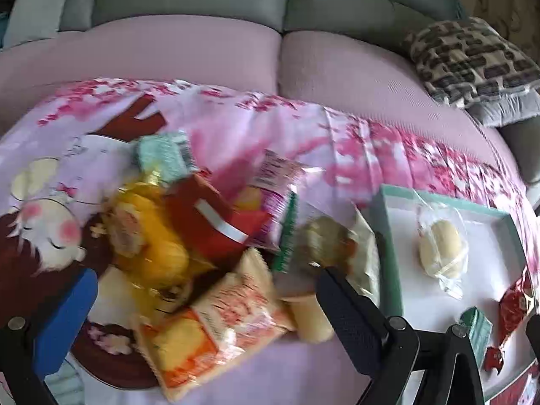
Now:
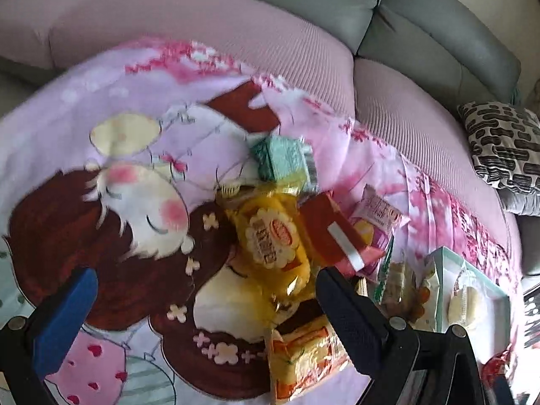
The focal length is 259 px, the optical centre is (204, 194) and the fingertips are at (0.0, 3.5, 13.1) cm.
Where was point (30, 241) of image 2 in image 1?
out of view
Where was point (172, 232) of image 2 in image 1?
[68, 246]
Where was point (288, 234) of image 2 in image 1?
[136, 222]
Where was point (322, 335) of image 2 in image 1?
[190, 317]
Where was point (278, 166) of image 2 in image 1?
[145, 164]
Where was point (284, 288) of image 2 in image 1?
[148, 274]
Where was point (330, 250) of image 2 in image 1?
[197, 227]
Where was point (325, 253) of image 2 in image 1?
[191, 232]
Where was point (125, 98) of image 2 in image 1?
[35, 148]
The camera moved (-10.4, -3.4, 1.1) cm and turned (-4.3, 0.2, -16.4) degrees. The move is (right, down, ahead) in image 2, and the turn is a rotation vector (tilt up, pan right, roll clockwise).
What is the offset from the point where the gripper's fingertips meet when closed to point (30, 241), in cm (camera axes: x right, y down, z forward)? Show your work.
Match in image 1: out of view, so can't triangulate
Depth ≈ 16.1 cm
Right of the camera ≈ -13.1 cm
Down from the camera ≈ 3.6 cm
Offset = (right, down, depth) − fingertips = (-13.1, 3.6, 16.1) − (0.0, 3.5, 13.1) = (-13.1, 0.1, 3.0) cm
Between the fingers? no
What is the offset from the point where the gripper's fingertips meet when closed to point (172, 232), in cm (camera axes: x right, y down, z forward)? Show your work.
Match in image 1: (68, 246)
Lens distortion: too large to triangulate
Depth ≈ 19.4 cm
Right of the camera = (x − centre x) × depth ÷ focal length = (172 − 204) × 19.4 ÷ 259 = -2.4 cm
Down from the camera = (y − centre y) × depth ÷ focal length = (232 − 194) × 19.4 ÷ 259 = 2.8 cm
Offset = (right, down, depth) − fingertips = (-2.4, 2.8, 19.4) − (0.0, 3.5, 13.1) = (-2.4, -0.7, 6.3) cm
Between the fingers? no
